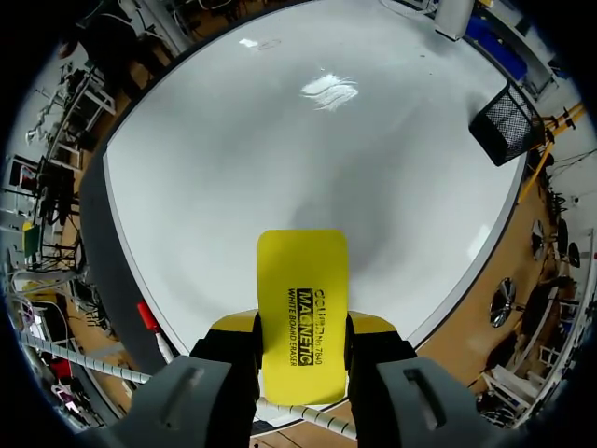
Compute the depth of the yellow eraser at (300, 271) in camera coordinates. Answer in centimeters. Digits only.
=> 10.0
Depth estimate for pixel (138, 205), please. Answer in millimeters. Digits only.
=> 201
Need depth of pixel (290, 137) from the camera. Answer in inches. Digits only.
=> 7.4
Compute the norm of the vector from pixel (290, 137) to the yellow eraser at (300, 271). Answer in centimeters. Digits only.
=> 14.6
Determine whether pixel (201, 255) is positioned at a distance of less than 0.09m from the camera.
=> No
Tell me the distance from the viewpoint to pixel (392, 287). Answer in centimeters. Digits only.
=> 16.5
